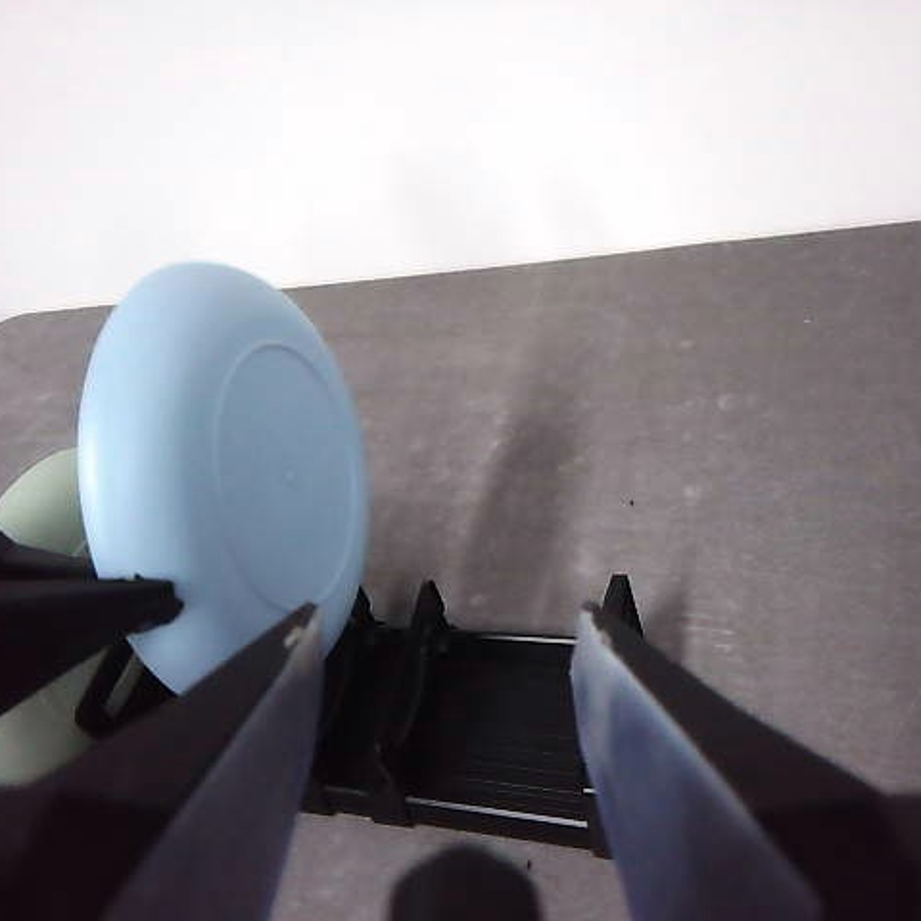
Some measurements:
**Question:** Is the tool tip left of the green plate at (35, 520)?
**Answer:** No.

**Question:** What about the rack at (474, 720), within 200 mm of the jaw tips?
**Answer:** No.

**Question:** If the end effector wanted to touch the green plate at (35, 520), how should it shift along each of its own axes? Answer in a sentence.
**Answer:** It's 214 mm to the left, 121 mm down and 292 mm forward in the gripper's frame.

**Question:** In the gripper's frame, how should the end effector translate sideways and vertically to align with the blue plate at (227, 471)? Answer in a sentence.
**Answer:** To line the gripper up with the blue plate at (227, 471) in its own frame, it should move 88 mm to the left and 56 mm down.

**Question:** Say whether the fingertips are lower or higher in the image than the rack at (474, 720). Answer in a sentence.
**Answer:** The fingertips are higher in the image.

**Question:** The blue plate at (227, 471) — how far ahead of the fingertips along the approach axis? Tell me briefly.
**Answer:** Roughly 201 mm.

